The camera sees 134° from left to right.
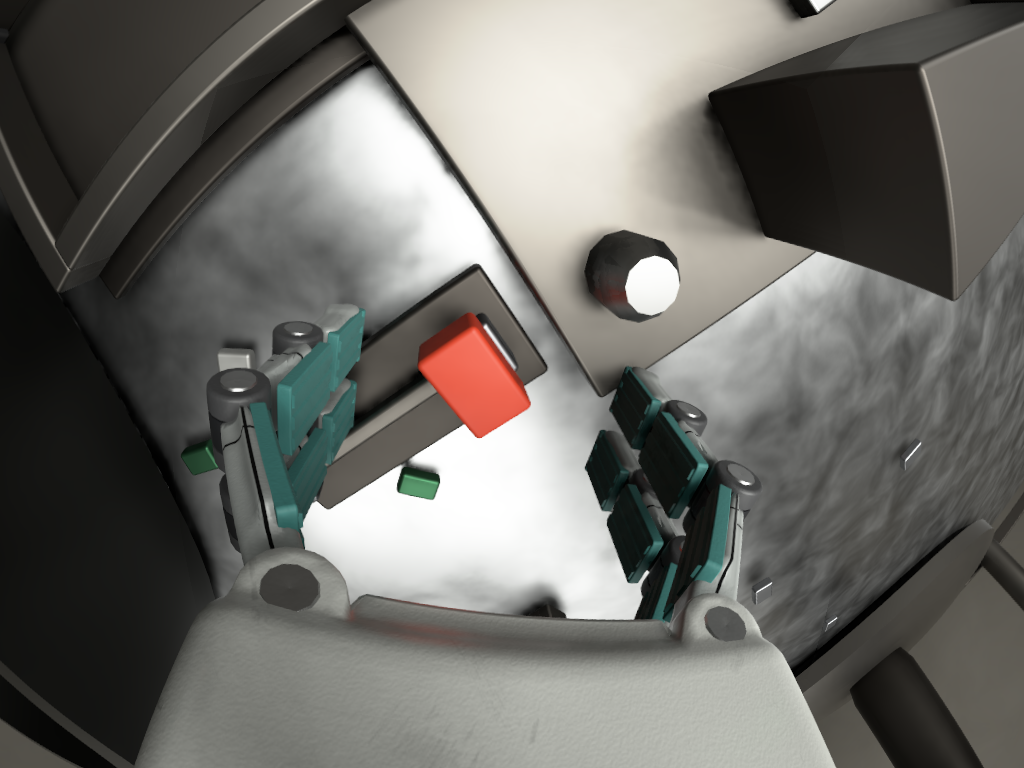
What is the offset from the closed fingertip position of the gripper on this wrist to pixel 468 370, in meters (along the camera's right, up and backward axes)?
(-0.004, 0.013, 0.017)

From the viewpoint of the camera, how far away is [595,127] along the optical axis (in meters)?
0.12

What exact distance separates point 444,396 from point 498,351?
0.075 ft

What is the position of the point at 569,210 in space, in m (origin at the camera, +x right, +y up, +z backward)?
(0.018, 0.055, -0.130)

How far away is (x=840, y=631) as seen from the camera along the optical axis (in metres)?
0.46

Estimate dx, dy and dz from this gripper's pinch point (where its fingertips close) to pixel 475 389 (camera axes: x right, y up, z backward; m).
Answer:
(-0.002, 0.008, 0.014)

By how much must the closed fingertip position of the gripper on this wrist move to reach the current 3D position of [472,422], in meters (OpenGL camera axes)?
(-0.003, -0.003, 0.009)

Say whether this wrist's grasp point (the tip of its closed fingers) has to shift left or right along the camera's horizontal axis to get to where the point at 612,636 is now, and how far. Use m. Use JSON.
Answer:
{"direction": "right", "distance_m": 0.023}

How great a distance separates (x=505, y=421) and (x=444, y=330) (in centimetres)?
3.5

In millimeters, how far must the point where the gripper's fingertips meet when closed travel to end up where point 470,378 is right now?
20

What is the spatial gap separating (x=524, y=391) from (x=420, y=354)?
35 mm

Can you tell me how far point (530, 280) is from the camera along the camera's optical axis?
0.14 m

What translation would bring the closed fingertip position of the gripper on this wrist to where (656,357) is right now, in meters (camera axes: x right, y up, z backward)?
(0.064, 0.019, -0.010)

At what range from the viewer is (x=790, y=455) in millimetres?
242

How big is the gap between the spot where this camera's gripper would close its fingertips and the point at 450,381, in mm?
22

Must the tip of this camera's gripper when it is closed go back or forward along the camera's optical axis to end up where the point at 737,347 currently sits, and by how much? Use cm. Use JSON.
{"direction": "forward", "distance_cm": 5.0}

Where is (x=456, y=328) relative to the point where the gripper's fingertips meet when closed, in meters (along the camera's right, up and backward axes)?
(-0.008, 0.026, 0.016)

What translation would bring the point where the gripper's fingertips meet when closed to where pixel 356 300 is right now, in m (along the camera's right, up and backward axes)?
(-0.051, 0.042, -0.012)

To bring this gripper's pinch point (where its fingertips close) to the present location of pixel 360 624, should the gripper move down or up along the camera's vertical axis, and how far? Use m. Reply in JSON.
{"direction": "down", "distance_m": 0.019}

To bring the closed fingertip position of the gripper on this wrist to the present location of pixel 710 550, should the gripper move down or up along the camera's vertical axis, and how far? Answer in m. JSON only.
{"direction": "down", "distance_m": 0.022}
